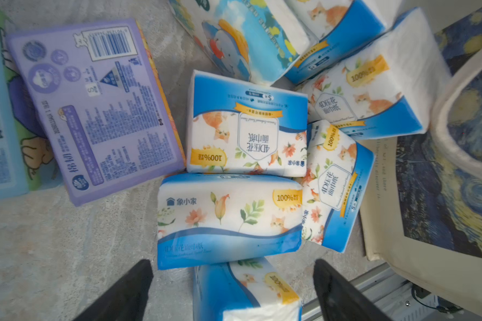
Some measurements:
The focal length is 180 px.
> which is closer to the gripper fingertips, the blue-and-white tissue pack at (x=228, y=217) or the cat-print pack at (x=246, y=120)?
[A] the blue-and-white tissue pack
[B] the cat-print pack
[A] the blue-and-white tissue pack
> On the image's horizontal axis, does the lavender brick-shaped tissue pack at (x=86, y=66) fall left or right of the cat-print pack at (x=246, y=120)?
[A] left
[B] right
[A] left
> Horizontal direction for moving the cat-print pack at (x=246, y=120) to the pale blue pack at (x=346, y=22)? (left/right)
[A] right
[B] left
[A] right
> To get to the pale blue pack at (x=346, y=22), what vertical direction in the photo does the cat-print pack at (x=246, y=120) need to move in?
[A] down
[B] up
[B] up
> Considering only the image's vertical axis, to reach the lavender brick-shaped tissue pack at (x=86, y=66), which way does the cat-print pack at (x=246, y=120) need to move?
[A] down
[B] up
[B] up
